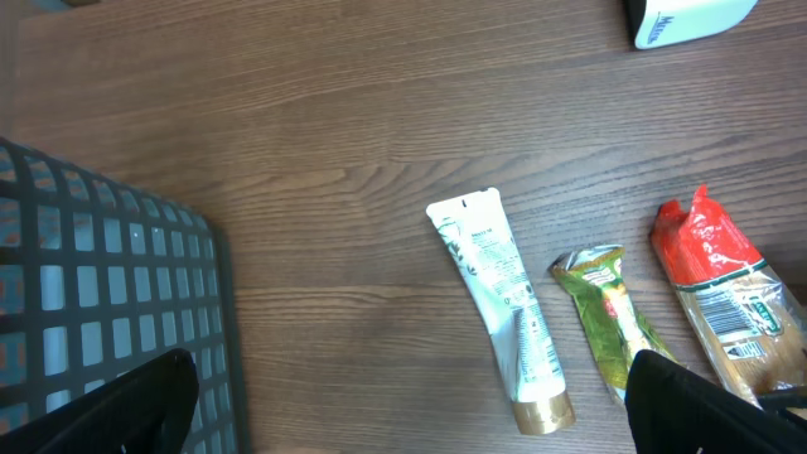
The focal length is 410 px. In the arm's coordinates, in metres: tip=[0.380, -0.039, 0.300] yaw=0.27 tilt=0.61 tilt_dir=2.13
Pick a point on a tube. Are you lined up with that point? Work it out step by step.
Tube: at (469, 218)
Going straight down, the gripper lands at: (465, 303)
Gap right in the image ≈ 0.006 m
Gap up in the image ≈ 0.078 m
Image right, in the arm's axes = (cos(yaw), sin(yaw)) = (cos(0.27), sin(0.27)) = (0.964, 0.267)
Image up, in the arm's axes = (-sin(yaw), cos(yaw)) = (-0.267, 0.964)
Move = gap right × image right + gap up × image up = 0.006 × (0.964, 0.267) + 0.078 × (-0.267, 0.964) = (-0.015, 0.077) m
New position = tip + move = (0.380, -0.039) + (-0.015, 0.077) = (0.365, 0.038) m
Length of the move = √((-0.015)² + 0.077²) = 0.078 m
Lined up (within 0.02 m)? 0.078 ≥ 0.02, so no
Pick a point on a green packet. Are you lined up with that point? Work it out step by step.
Green packet: at (586, 270)
Going straight down, the gripper lands at: (465, 303)
Gap right in the image ≈ 0.100 m
Gap up in the image ≈ 0.030 m
Image right, in the arm's axes = (cos(yaw), sin(yaw)) = (cos(0.27), sin(0.27)) = (0.964, 0.267)
Image up, in the arm's axes = (-sin(yaw), cos(yaw)) = (-0.267, 0.964)
Move = gap right × image right + gap up × image up = 0.100 × (0.964, 0.267) + 0.030 × (-0.267, 0.964) = (0.088, 0.056) m
New position = tip + move = (0.380, -0.039) + (0.088, 0.056) = (0.468, 0.017) m
Length of the move = √(0.088² + 0.056²) = 0.104 m
Lined up (within 0.02 m)? 0.104 ≥ 0.02, so no
